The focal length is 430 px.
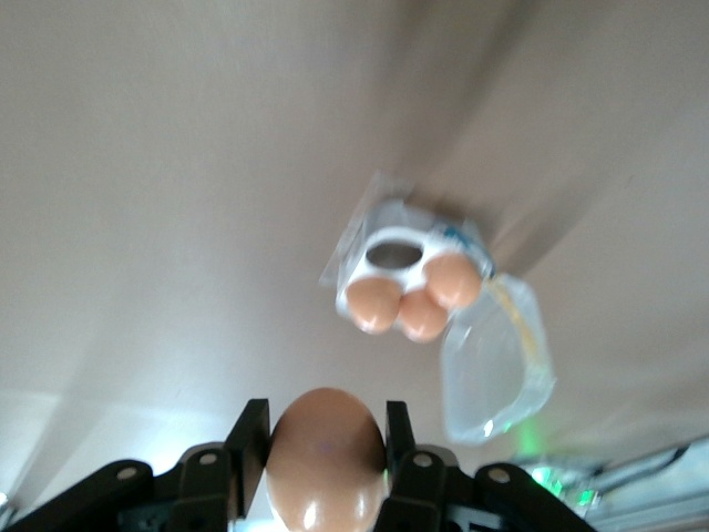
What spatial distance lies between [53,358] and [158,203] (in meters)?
0.313

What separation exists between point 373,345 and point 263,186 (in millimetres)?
233

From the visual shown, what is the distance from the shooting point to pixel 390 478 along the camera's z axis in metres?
0.126

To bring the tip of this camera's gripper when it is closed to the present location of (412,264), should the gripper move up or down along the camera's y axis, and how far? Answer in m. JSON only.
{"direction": "up", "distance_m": 0.062}

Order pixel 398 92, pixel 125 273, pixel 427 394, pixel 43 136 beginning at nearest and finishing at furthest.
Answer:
pixel 398 92, pixel 43 136, pixel 125 273, pixel 427 394

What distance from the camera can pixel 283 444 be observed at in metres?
0.145

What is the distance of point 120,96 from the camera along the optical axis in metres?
0.250

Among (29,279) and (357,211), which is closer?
(357,211)

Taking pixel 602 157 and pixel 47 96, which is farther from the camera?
pixel 602 157

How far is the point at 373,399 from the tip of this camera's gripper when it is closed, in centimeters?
42.9

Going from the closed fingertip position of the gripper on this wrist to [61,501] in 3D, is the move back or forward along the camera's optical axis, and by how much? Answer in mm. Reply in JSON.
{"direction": "back", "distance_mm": 66}

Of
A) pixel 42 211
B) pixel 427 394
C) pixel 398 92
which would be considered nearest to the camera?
pixel 398 92

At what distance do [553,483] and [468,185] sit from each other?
2.328ft

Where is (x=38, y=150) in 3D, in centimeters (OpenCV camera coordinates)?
(-20.8, -7.7, 27.7)

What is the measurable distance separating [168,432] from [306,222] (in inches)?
20.71

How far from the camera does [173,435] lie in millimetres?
679

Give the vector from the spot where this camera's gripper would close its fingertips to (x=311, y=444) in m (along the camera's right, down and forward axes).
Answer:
(-0.004, -0.001, -0.022)

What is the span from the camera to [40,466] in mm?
808

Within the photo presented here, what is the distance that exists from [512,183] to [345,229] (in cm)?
12.6

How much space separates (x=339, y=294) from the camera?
339 millimetres

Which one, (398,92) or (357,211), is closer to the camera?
(398,92)

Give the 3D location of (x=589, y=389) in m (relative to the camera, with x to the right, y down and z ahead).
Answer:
(0.302, 0.158, 0.553)

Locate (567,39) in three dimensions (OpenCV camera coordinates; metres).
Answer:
(0.112, -0.121, 0.225)

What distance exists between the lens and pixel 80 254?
35.4 cm

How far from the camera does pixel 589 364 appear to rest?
0.500 metres

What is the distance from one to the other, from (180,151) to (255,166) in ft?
0.160

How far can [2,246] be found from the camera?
348mm
